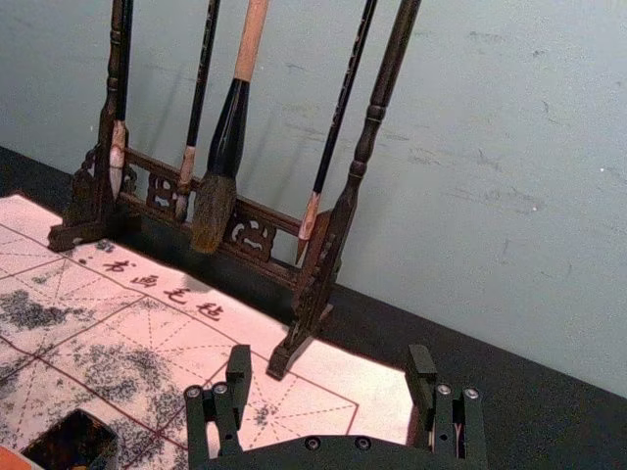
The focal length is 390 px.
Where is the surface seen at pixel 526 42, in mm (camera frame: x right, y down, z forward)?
(191, -171, 338)

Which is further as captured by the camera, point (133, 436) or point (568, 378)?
point (568, 378)

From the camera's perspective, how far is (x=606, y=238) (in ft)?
1.173

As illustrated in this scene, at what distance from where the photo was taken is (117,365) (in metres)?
0.266

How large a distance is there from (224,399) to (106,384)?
16.3cm

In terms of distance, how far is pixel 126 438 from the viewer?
22.2 cm

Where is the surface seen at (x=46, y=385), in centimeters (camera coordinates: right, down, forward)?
(-16.6, 9.4, 23.9)

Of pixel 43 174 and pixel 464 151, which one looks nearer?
pixel 464 151

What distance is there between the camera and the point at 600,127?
1.106 ft

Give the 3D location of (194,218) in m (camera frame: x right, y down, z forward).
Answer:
(-0.096, -0.013, 0.317)

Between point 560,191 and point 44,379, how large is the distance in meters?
0.441

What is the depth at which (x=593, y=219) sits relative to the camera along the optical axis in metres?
0.357

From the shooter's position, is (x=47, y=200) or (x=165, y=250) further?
(x=47, y=200)

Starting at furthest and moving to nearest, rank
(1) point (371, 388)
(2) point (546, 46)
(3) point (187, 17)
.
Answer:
1. (3) point (187, 17)
2. (2) point (546, 46)
3. (1) point (371, 388)

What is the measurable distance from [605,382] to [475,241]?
196 millimetres

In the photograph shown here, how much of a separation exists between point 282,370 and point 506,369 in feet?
0.769

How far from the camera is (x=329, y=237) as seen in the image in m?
0.294

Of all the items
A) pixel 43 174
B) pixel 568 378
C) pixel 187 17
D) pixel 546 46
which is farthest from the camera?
pixel 43 174

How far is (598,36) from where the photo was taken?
1.054 feet

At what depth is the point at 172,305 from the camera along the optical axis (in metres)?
0.339

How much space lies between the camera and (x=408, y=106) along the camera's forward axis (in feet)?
1.263

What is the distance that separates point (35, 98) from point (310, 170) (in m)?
0.420

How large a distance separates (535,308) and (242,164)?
1.177ft
